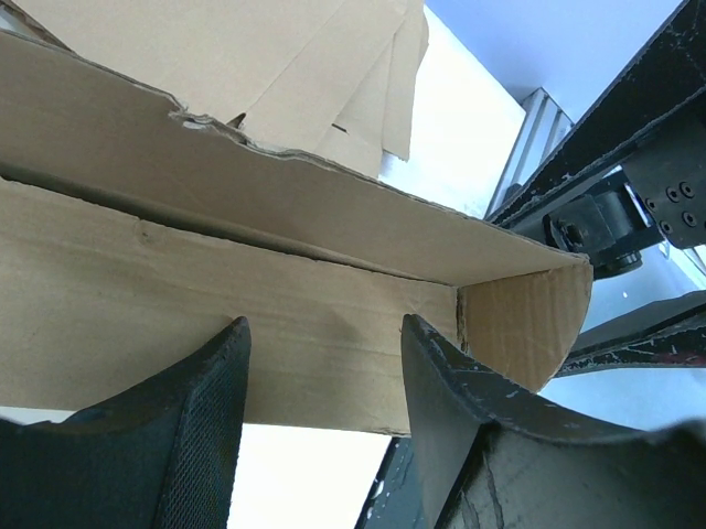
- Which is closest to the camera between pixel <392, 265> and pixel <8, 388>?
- Pixel <8, 388>
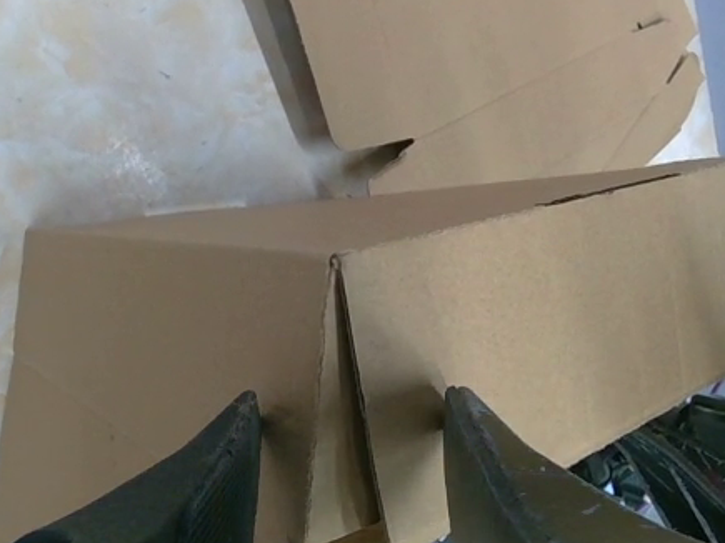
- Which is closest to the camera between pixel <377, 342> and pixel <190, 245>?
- Pixel <377, 342>
